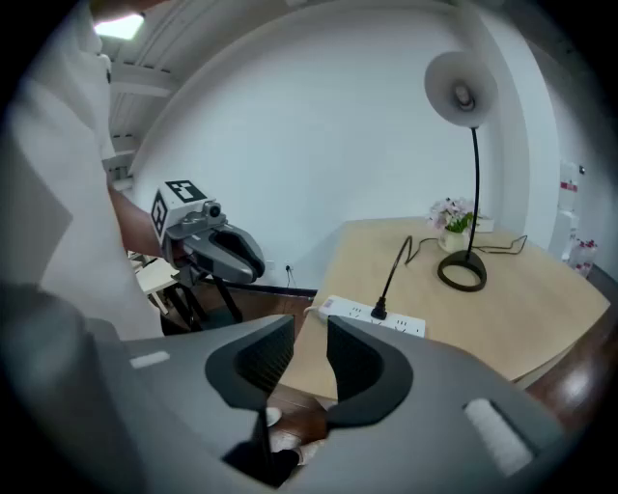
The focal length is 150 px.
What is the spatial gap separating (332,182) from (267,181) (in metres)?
0.523

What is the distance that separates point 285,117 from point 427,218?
111.7cm

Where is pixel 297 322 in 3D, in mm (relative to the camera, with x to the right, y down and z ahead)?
(-104, 658, 1153)

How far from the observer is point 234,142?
1.041 metres

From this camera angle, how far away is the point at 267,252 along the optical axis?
4.527 feet

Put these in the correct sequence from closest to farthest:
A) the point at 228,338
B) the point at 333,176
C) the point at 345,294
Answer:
1. the point at 228,338
2. the point at 345,294
3. the point at 333,176

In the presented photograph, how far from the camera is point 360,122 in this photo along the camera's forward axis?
74.0cm

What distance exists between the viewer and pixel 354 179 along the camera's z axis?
0.906 metres

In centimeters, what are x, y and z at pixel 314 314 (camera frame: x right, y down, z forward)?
(0.9, 15.5, 31.2)

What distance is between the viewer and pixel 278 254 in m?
1.348

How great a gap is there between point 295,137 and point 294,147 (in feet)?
0.236

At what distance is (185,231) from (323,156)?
0.985m

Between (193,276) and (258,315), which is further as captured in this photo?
(258,315)

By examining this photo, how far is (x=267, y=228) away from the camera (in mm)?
1272

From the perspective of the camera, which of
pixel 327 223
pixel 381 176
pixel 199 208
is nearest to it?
pixel 199 208

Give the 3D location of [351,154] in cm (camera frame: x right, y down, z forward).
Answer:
(27.3, -59.5, 84.6)

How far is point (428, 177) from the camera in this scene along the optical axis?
2.409ft

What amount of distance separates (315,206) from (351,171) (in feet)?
1.174

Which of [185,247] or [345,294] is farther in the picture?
[345,294]

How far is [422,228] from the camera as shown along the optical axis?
25.48 inches

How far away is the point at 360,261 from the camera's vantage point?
1.597ft

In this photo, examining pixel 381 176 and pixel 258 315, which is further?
pixel 258 315

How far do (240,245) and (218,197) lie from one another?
1.478 meters
